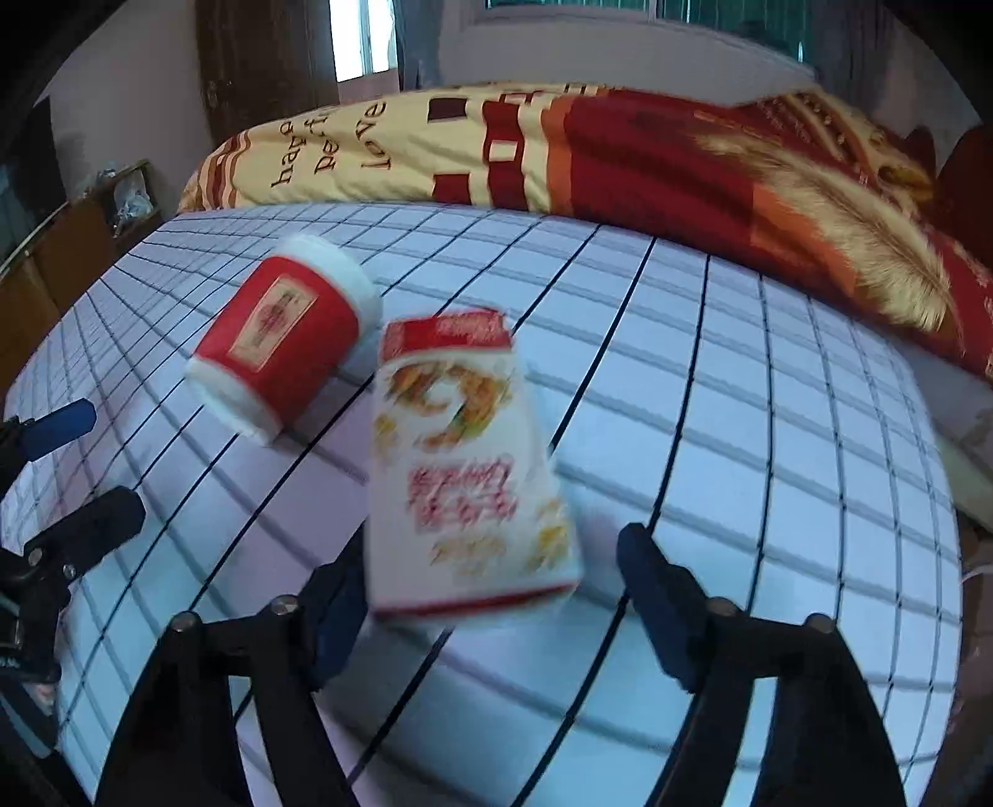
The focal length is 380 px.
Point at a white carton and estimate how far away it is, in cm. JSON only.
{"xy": [468, 472], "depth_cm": 10.0}
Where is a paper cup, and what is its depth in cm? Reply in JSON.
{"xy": [285, 345], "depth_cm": 12.9}
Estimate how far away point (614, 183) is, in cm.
26.0
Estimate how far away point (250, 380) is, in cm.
11.8
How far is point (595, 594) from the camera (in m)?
0.110
